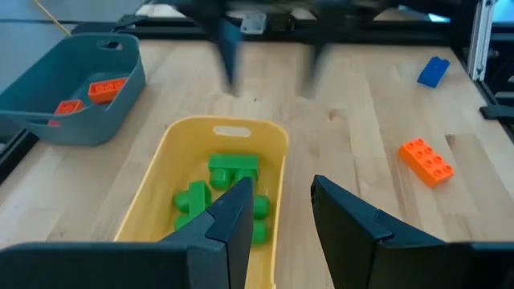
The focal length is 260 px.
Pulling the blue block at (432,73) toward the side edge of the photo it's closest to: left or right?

Right.

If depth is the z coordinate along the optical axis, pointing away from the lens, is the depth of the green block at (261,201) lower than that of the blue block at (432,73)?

Yes.

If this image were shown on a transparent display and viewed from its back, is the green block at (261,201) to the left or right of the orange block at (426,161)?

Right.

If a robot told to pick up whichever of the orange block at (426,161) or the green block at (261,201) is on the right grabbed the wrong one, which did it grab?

The green block.

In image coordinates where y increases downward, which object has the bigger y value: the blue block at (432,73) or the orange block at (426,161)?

The orange block.

